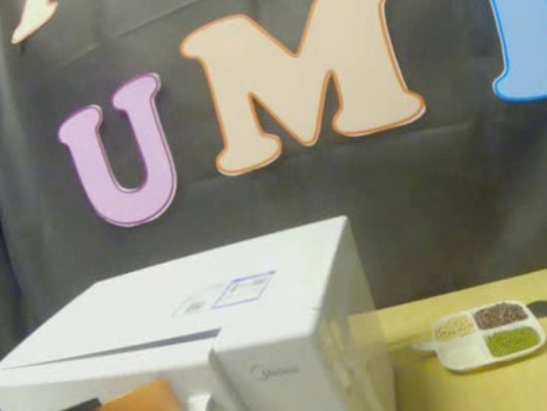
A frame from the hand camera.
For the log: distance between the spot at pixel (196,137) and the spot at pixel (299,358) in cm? Approx. 56.0 cm
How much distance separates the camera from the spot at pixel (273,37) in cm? Approx. 66.7 cm
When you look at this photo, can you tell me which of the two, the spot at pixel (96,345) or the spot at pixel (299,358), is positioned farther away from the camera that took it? The spot at pixel (96,345)
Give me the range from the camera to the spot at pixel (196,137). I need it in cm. Approx. 74.0 cm
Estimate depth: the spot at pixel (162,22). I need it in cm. Approx. 72.3 cm
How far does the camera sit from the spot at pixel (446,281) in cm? Approx. 67.2 cm
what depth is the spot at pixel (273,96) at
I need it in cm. Approx. 68.6 cm
